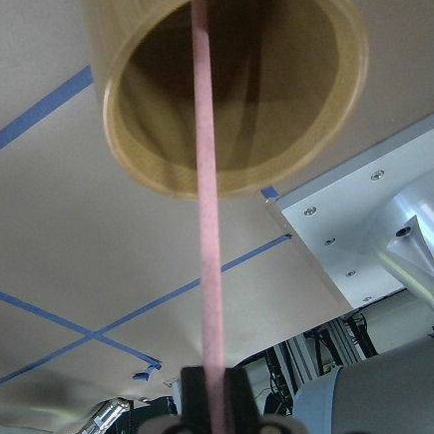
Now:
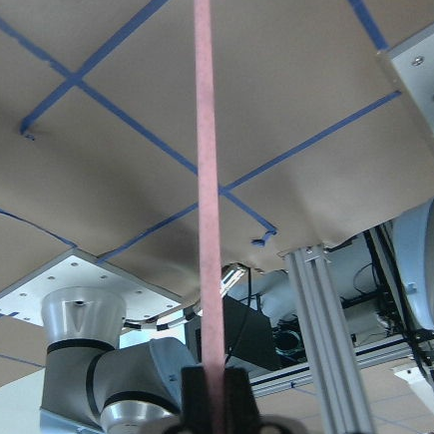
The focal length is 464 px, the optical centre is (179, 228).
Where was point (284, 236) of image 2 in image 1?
[170, 367]
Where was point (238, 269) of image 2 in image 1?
[119, 405]
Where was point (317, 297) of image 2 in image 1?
out of view
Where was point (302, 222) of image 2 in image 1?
[190, 353]
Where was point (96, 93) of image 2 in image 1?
out of view
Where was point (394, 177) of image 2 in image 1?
[286, 307]
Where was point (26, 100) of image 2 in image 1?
out of view
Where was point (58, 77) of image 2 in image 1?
out of view
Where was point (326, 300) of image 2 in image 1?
out of view
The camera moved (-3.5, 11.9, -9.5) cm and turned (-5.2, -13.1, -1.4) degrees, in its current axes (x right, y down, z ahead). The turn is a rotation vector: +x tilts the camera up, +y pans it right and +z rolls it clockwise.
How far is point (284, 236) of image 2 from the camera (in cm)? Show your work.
In image 1: (170, 367)
Lens distortion: small
Corrected for the turn = (170, 367) rotated by (5.2, 13.1, 1.4) degrees = (274, 325)
Shift in y = 325 - 236 = 89 px
Pixels from centre = 325 - 228 = 97 px
Depth = (focal length · move down - pixels from centre · move ahead) / shift = (464 · 11.9 - 97 · (-9.5)) / 89 = (5521.6 - (-921.5)) / 89 = 6443.1 / 89 = 72.4 cm
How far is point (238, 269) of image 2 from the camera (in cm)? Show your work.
In image 1: (119, 405)
Lens distortion: small
Corrected for the turn = (119, 405) rotated by (5.2, 13.1, 1.4) degrees = (222, 357)
Shift in y = 357 - 269 = 88 px
Pixels from centre = 357 - 228 = 129 px
Depth = (focal length · move down - pixels from centre · move ahead) / shift = (464 · 11.9 - 129 · (-9.5)) / 88 = (5521.6 - (-1225.5)) / 88 = 6747.1 / 88 = 76.7 cm
